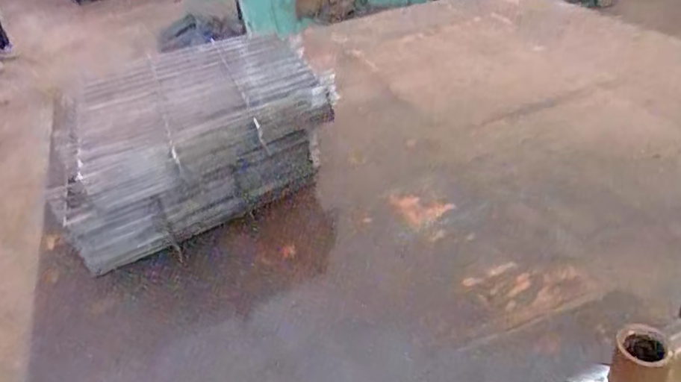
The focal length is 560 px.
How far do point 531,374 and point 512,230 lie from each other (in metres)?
0.227

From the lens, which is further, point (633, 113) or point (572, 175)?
point (633, 113)

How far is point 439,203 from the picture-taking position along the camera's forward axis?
808mm

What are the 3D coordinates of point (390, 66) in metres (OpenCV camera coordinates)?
(0.107, -0.268, 1.211)

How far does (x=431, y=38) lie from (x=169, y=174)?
2.380 ft

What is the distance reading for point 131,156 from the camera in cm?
75.2

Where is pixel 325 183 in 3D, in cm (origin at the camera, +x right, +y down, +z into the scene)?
(-2.3, -1.1, 89.5)

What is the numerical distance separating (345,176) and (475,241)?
25.9cm

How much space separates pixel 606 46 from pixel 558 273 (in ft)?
2.134

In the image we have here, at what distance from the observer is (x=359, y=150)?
0.978 meters

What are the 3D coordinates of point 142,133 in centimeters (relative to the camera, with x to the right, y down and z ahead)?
(-27.3, -8.0, 77.4)

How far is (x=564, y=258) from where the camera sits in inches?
27.95

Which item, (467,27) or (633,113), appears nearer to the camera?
(633,113)

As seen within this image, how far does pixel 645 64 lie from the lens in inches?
42.79

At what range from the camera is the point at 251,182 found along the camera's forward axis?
77.8 cm

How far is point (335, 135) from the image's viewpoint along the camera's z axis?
98.2 centimetres

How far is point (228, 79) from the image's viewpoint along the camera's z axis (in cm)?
83.8

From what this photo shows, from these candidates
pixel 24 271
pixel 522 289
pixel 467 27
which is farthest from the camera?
pixel 24 271

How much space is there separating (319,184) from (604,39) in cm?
69.0

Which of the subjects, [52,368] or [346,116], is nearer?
[52,368]

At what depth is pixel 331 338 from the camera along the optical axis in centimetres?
66.2

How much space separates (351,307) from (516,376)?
21.2 cm

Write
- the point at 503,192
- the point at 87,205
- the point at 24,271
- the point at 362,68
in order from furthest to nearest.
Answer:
the point at 24,271
the point at 362,68
the point at 503,192
the point at 87,205
